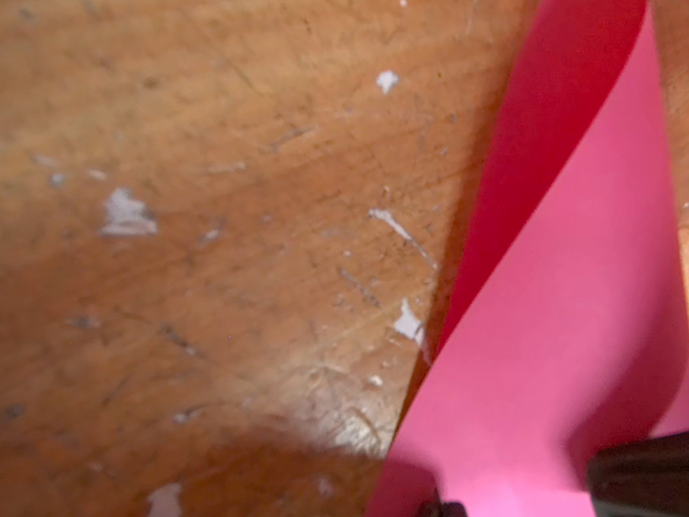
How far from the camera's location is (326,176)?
0.081 metres

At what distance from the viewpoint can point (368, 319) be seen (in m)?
0.084

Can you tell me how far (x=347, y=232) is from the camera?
83mm

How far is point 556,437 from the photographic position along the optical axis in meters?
0.102

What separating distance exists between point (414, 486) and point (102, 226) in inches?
2.82

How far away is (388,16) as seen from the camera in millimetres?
86

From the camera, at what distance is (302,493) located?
7.9cm

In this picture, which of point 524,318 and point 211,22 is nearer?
point 211,22

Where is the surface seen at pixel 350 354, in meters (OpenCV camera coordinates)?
(0.002, 0.017, 0.083)

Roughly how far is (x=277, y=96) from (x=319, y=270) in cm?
2.9

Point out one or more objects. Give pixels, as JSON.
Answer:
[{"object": "loosely folded paper", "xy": [562, 306]}]

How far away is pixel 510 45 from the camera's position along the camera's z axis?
0.098 m

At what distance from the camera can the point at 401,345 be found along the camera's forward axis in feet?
0.286

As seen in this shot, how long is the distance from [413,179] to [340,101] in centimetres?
2.0

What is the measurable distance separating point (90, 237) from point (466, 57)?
0.076 meters

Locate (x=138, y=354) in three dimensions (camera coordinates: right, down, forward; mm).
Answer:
(-29, 13, 70)

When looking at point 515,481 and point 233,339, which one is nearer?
point 233,339

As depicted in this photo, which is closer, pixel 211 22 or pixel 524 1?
pixel 211 22
